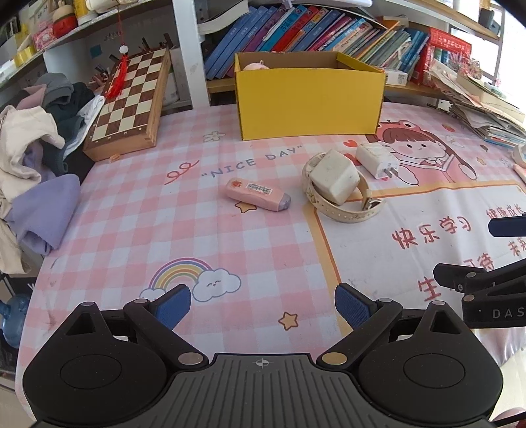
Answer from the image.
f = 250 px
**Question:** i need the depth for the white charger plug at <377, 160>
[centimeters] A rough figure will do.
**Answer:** 29 centimeters

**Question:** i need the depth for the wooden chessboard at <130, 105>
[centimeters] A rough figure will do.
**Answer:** 37 centimeters

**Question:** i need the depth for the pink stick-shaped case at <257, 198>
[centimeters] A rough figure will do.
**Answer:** 27 centimeters

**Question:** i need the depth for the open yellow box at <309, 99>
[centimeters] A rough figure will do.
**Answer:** 33 centimeters

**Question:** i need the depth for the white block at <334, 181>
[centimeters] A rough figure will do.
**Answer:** 24 centimeters

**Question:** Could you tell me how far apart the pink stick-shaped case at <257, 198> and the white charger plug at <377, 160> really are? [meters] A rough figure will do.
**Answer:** 0.17 meters

